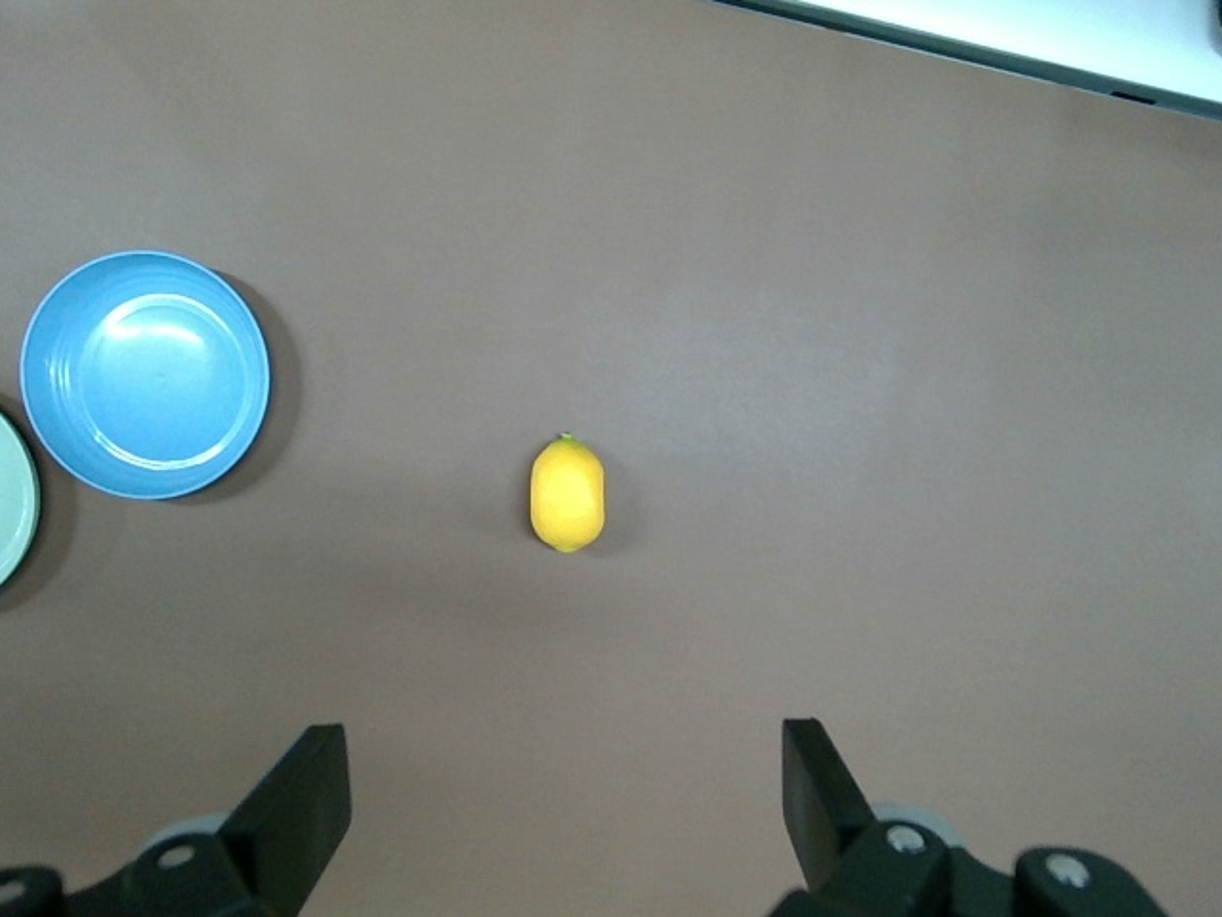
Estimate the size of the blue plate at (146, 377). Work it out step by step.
Real span ≈ 19.9 cm
Endpoints: (20, 375), (272, 375)
Span in the image = 272 - 20 = 252 px
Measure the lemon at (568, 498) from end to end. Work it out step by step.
Real span ≈ 9.1 cm
Endpoints: (568, 434), (568, 553)
Span in the image = 553 - 434 = 119 px
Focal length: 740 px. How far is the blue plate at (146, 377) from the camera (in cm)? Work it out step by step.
Depth = focal length * real span / span in the image = 740 * 19.9 / 252 = 58.4 cm
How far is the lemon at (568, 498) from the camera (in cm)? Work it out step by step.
Depth = focal length * real span / span in the image = 740 * 9.1 / 119 = 56.6 cm
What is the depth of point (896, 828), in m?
0.107
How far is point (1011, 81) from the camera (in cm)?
60.2
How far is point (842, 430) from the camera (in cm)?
61.1
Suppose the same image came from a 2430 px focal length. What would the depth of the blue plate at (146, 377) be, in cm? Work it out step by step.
Depth = focal length * real span / span in the image = 2430 * 19.9 / 252 = 191.9 cm
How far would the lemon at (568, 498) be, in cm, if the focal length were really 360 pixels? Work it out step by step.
Depth = focal length * real span / span in the image = 360 * 9.1 / 119 = 27.5 cm
